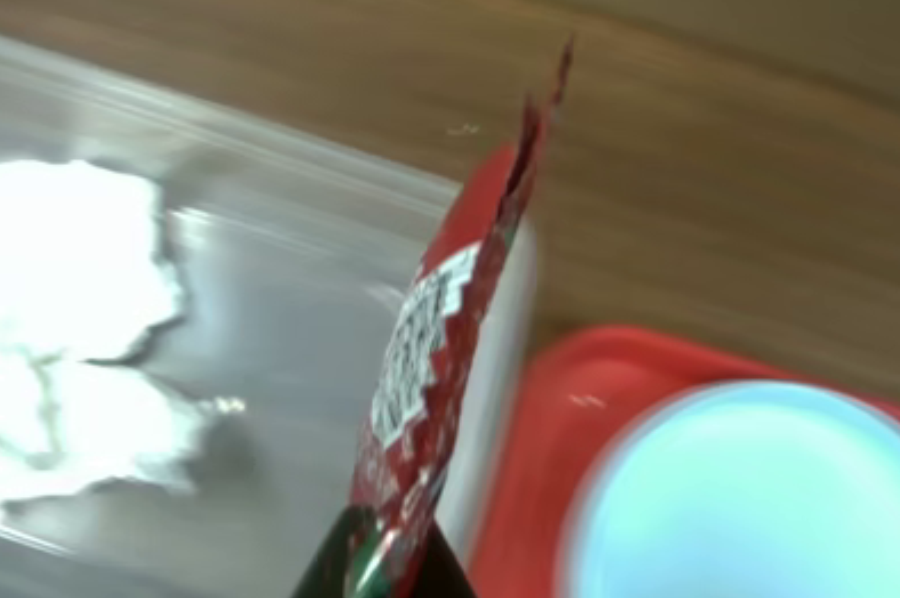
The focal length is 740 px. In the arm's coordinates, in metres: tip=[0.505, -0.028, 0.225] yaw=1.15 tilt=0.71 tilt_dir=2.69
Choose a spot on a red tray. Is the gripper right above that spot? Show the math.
Red tray: pixel (620, 361)
Going straight down, the gripper lands at: (373, 491)
Offset right in the image: about 0.111 m
Offset up in the image: about 0.058 m
Image right, in the arm's axes = (cos(yaw), sin(yaw)) = (cos(1.15), sin(1.15)) = (0.408, 0.913)
Image up, in the arm's axes = (-sin(yaw), cos(yaw)) = (-0.913, 0.408)
Move = offset right * image right + offset up * image up = 0.111 * (0.408, 0.913) + 0.058 * (-0.913, 0.408) = (-0.008, 0.125) m
Goal = tip + move = (0.505, -0.028) + (-0.008, 0.125) = (0.497, 0.097) m
Length of the move = sqrt((-0.008)^2 + 0.125^2) = 0.125 m
Lined up (within 0.02 m)? 0.125 >= 0.02, so no
